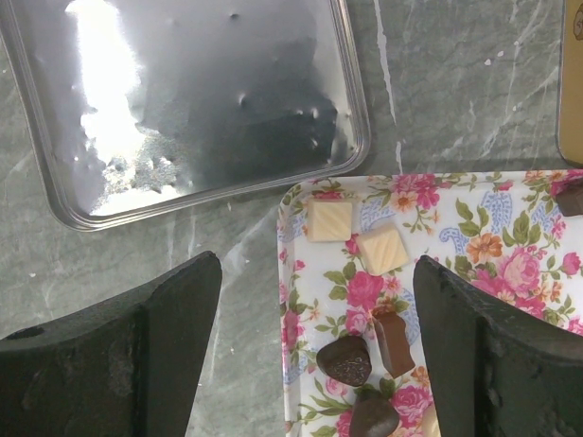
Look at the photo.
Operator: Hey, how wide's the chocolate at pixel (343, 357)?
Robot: It's about 3.0cm across.
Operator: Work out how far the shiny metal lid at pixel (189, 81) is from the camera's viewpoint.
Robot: Around 24.0cm.
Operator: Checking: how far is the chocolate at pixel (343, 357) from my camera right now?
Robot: Roughly 25.0cm from the viewpoint.
